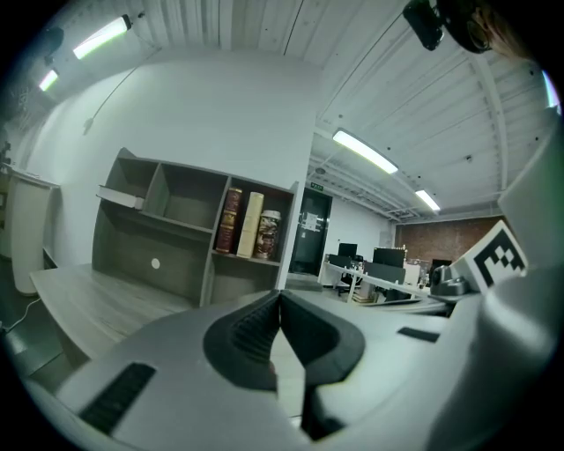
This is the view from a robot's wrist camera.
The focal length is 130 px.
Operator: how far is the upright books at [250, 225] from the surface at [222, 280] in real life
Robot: 31 centimeters
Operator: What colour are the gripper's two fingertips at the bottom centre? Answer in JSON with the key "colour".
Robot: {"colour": "black"}
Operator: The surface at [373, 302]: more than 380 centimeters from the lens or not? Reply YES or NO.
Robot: NO
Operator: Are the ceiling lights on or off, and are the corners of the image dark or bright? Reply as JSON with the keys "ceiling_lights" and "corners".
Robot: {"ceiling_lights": "on", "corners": "dark"}
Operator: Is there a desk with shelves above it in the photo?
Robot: Yes, on the left.
